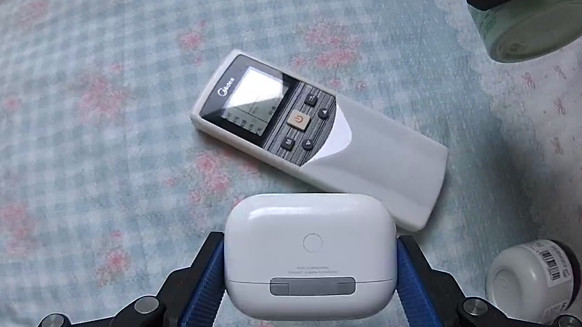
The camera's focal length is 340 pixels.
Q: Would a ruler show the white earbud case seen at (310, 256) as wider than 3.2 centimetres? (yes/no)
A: Yes
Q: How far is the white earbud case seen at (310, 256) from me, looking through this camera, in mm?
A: 99
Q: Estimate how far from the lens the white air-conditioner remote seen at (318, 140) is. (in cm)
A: 19.5
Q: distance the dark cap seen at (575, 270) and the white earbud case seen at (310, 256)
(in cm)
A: 17.2
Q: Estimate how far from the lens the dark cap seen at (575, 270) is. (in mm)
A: 150
